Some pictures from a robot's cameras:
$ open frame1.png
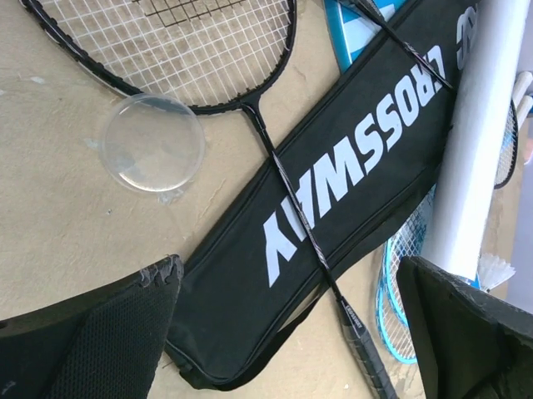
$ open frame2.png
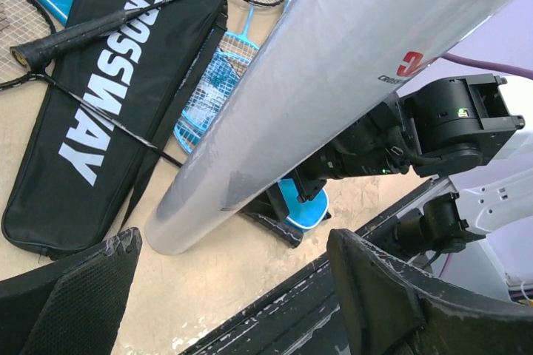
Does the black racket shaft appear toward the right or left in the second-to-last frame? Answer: Right.
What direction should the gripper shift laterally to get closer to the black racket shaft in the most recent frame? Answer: Left.
